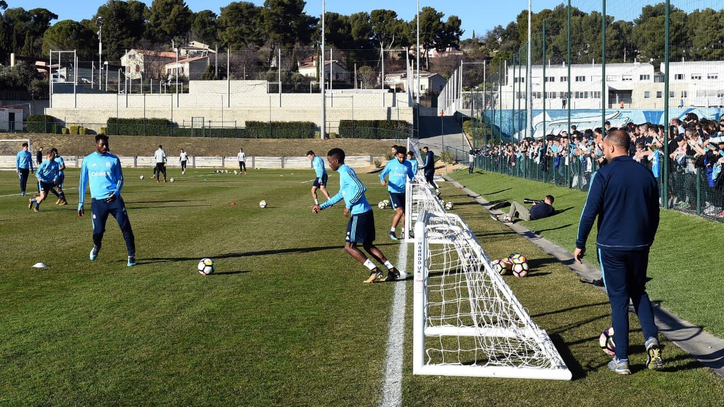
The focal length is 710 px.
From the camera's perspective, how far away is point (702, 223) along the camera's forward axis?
527 inches

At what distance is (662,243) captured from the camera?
42.1 feet

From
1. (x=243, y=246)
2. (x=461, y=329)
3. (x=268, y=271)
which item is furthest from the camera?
(x=243, y=246)

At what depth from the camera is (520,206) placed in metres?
19.2

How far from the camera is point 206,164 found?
6153cm

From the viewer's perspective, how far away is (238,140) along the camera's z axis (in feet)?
241

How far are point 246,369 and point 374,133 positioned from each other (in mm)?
70178

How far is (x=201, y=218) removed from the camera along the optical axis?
63.3 ft

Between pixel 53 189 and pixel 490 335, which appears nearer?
pixel 490 335

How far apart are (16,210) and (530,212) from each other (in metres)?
14.8

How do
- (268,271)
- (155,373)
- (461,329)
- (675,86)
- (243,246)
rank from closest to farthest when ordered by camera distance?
(155,373), (461,329), (268,271), (243,246), (675,86)

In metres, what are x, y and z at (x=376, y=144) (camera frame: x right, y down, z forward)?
(1.39, -5.75, 69.62)

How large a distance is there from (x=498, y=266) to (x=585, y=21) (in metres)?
16.8

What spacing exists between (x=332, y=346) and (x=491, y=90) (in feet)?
137

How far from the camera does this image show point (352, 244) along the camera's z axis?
10648 mm

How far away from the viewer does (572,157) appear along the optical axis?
24.5 metres

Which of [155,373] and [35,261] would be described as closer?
[155,373]

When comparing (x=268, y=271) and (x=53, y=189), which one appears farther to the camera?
(x=53, y=189)

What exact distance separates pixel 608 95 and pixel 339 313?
171 feet

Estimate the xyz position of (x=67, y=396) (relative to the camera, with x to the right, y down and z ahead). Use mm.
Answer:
(-2285, 1501, 5531)

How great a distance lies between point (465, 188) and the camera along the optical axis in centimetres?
3469

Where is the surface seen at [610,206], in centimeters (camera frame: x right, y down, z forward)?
(216, 2, 620)

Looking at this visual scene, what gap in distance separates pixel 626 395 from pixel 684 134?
1162 centimetres
